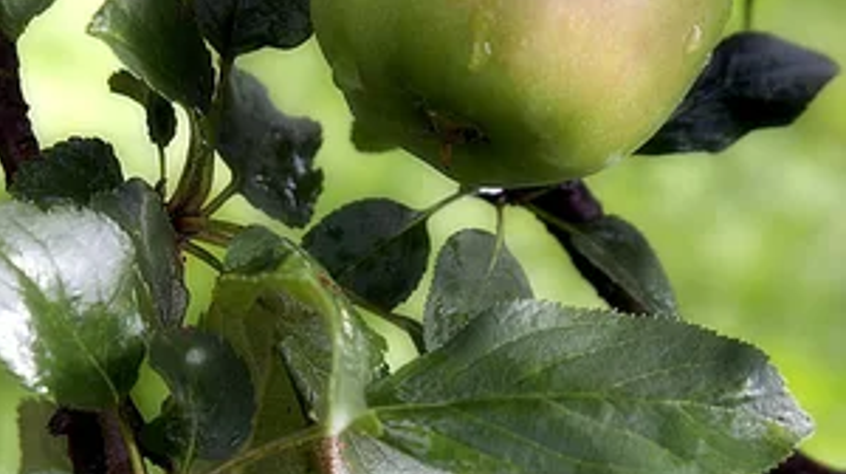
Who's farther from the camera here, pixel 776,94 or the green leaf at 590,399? pixel 776,94
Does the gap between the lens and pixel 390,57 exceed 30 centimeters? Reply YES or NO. YES
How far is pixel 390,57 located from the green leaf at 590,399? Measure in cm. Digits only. 6.6
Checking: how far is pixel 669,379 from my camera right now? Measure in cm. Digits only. 47.1
